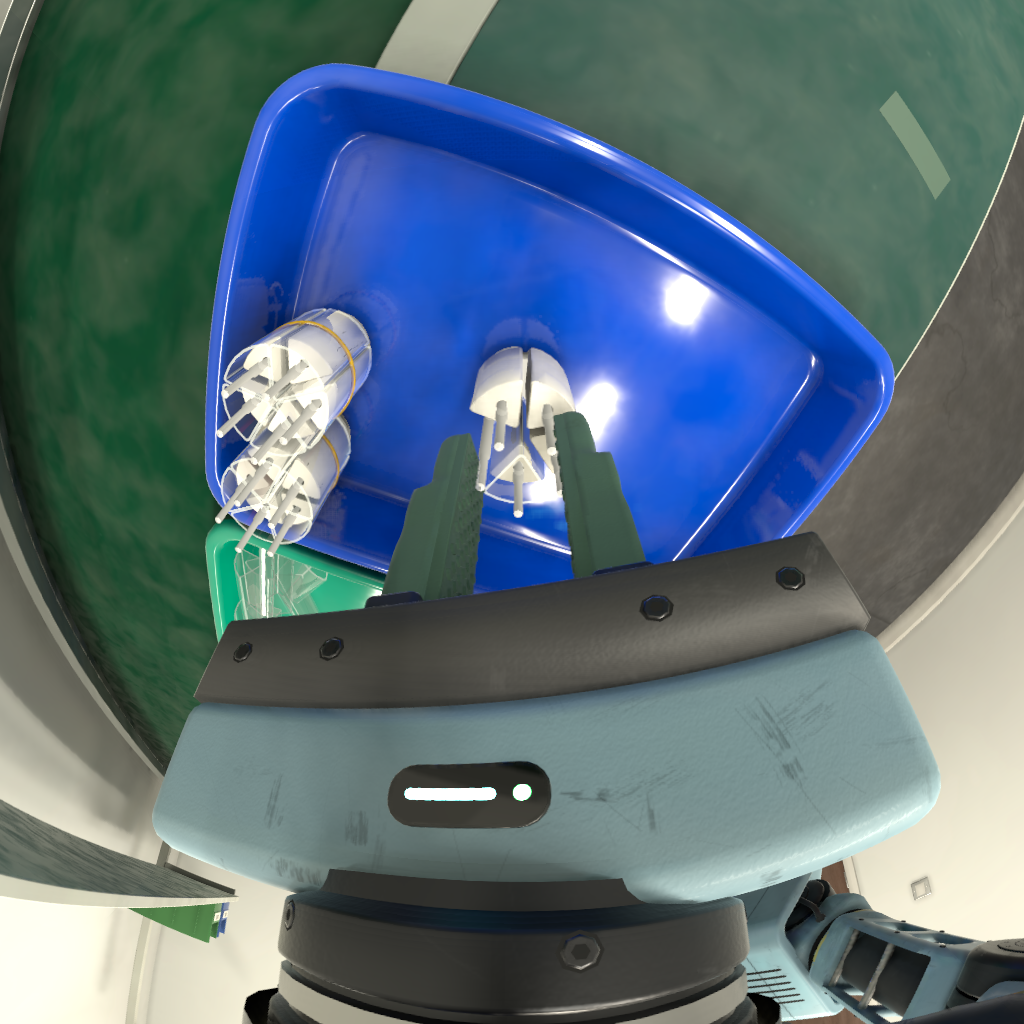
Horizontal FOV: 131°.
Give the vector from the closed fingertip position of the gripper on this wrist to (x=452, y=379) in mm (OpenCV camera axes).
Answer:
(-30, -40, 50)

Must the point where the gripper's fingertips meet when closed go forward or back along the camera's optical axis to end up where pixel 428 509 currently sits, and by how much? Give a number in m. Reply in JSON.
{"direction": "back", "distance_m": 0.037}

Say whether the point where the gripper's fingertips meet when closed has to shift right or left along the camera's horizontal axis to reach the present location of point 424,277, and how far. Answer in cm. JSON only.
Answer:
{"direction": "left", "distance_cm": 3.9}

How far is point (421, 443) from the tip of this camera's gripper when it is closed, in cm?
8.6

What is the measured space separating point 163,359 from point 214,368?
0.093m

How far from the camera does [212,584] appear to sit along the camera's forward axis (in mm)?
235

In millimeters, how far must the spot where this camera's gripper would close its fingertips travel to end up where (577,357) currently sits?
70

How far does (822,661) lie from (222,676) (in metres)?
0.093

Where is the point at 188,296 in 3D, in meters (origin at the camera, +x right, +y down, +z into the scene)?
(-0.173, -0.115, 0.176)

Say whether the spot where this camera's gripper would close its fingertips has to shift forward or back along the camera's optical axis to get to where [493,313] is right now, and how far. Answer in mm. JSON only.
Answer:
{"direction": "forward", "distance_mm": 30}

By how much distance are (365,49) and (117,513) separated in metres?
0.363

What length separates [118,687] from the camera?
1.597 ft

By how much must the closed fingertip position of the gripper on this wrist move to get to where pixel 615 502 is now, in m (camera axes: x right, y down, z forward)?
(0.021, 0.019, -0.052)

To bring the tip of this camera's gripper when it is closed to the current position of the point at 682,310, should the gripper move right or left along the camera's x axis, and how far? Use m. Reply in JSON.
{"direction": "right", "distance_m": 0.074}

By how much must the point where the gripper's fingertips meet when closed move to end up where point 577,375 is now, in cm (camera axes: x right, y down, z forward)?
(2.8, -4.1, 4.8)

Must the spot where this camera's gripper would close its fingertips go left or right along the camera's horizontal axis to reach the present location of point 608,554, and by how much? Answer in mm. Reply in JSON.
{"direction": "right", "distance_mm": 17}

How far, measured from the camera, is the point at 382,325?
0.604ft

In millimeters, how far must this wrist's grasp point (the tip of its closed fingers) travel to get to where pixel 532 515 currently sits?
100

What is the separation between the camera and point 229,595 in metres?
0.254

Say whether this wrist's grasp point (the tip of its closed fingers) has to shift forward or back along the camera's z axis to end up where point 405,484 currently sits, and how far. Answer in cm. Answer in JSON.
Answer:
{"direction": "forward", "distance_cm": 8.6}
